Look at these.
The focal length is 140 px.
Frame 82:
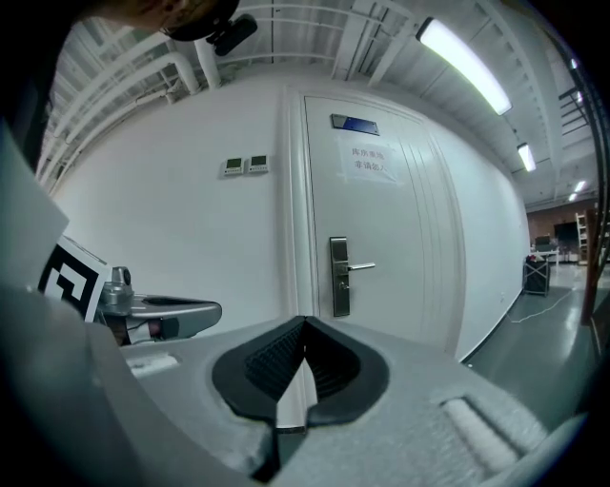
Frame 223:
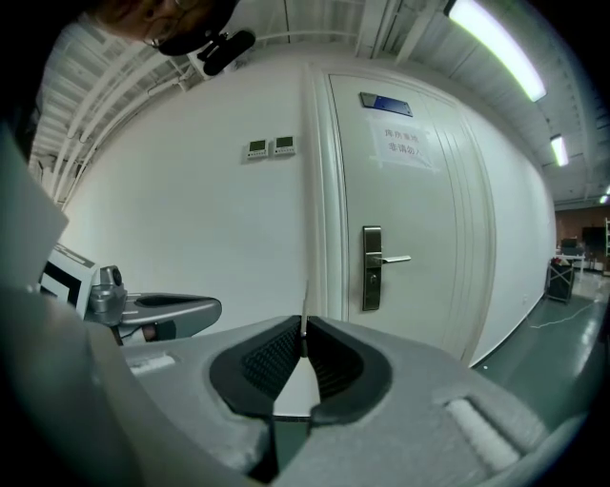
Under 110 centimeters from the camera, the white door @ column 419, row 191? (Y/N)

Y

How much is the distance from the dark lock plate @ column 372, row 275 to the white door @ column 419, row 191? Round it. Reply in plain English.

Straight-line distance, the dark lock plate @ column 372, row 275 to the white door @ column 419, row 191: 41 centimeters.

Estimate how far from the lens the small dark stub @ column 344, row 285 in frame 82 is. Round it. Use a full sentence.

The camera's distance to the small dark stub @ column 344, row 285 in frame 82 comes out to 55 centimeters.

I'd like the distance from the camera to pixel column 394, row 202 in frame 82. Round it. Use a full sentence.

The z-distance from the camera to pixel column 394, row 202 in frame 82 is 62 centimeters.

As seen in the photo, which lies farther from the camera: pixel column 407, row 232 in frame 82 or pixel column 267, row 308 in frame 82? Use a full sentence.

Of pixel column 407, row 232 in frame 82 and pixel column 267, row 308 in frame 82, the more remote from the camera is pixel column 407, row 232 in frame 82.

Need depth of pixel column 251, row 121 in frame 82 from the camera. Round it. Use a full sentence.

Looking through the camera, pixel column 251, row 121 in frame 82 is about 55 centimeters away.

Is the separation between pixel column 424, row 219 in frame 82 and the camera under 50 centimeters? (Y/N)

N

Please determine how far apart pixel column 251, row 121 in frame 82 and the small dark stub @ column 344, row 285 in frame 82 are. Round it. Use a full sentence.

The Euclidean distance from pixel column 251, row 121 in frame 82 to the small dark stub @ column 344, row 285 in frame 82 measures 87 centimeters.

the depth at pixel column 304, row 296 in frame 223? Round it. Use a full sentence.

Pixel column 304, row 296 in frame 223 has a depth from the camera of 51 centimeters.

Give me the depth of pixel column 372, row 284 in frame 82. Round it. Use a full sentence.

The depth of pixel column 372, row 284 in frame 82 is 57 centimeters.

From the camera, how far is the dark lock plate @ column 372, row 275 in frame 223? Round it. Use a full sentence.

The camera's distance to the dark lock plate @ column 372, row 275 in frame 223 comes out to 50 centimeters.

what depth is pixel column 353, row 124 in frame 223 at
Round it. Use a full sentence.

The camera is separated from pixel column 353, row 124 in frame 223 by 49 centimeters.

